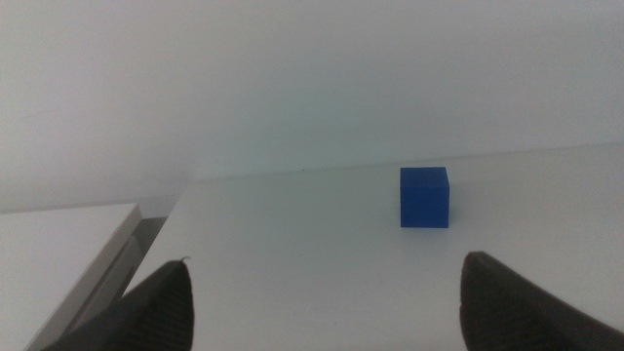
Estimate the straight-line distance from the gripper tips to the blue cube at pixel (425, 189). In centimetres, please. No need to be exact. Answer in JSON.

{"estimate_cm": 36}

